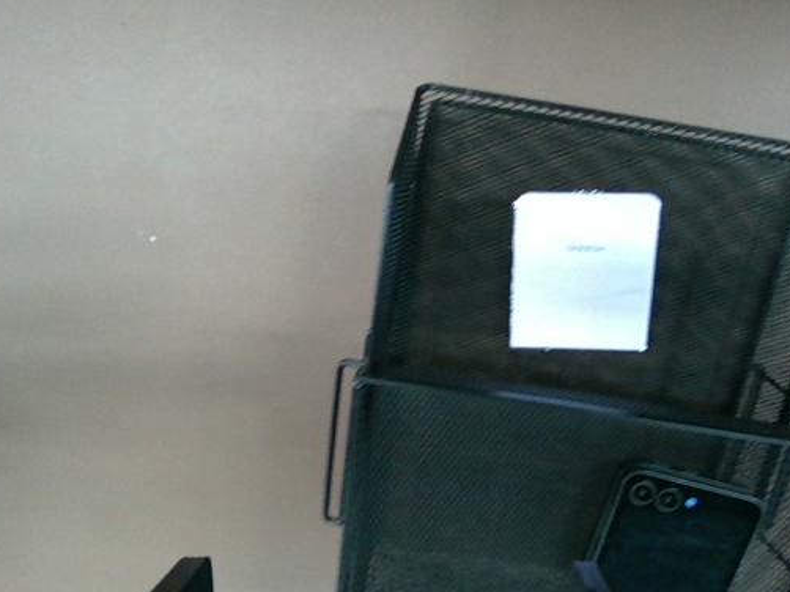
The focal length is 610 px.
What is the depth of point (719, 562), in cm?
30.2
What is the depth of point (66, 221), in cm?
41.2
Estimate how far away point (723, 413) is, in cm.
42.5
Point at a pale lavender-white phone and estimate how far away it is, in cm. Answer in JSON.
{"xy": [587, 270], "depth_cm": 32.1}
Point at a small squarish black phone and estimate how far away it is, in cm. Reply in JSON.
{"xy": [671, 551], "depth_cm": 30.3}
